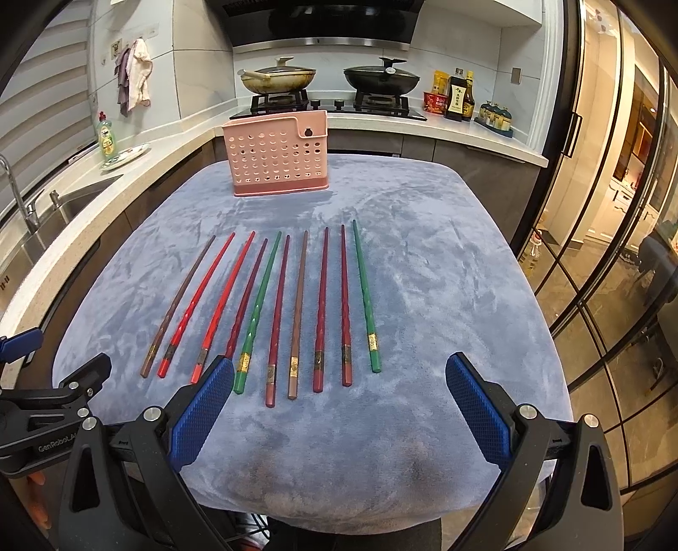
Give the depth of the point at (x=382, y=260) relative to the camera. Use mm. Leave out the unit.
325
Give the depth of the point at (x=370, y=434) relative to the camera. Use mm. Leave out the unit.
185
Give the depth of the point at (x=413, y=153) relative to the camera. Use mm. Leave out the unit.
824
